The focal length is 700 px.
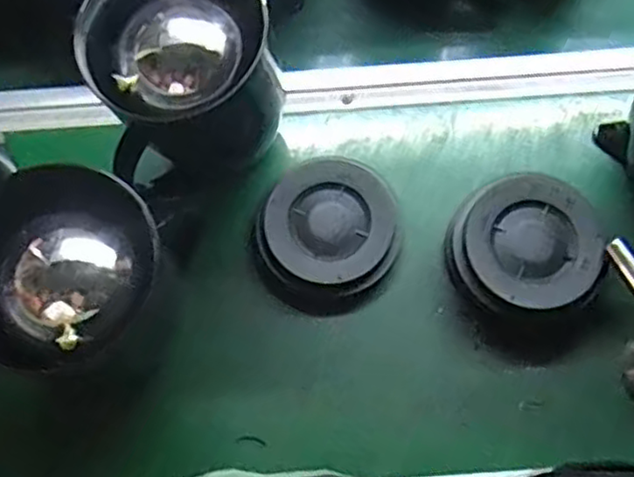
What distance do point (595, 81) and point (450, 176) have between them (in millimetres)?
167

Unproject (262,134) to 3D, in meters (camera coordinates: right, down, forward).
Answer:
(-0.044, -0.084, 0.561)

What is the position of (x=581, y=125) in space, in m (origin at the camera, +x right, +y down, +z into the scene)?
(0.240, -0.103, 0.632)

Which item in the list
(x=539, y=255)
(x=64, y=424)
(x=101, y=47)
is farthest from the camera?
(x=64, y=424)

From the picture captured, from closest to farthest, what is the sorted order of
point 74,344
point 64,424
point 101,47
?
1. point 74,344
2. point 101,47
3. point 64,424

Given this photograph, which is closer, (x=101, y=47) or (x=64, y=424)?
(x=101, y=47)

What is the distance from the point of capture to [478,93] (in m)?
0.657

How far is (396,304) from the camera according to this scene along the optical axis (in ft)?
1.940

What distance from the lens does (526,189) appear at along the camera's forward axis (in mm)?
564

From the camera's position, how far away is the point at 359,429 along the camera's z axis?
22.16 inches

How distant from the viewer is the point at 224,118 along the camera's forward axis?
0.538m

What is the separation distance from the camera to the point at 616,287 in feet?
1.883

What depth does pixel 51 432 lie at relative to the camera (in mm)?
616

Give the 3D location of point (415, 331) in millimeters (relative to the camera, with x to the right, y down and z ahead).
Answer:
(83, 78, 583)

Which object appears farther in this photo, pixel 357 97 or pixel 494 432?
pixel 357 97

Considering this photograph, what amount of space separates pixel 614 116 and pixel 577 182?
0.073m

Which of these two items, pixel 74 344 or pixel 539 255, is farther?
pixel 539 255

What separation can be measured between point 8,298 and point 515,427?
390 millimetres

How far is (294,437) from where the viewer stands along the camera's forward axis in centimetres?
56.2

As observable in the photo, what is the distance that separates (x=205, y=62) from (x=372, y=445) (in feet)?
1.056

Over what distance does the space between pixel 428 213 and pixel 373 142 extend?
8.4cm

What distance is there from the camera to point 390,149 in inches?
25.02

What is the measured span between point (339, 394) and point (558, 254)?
0.209 meters
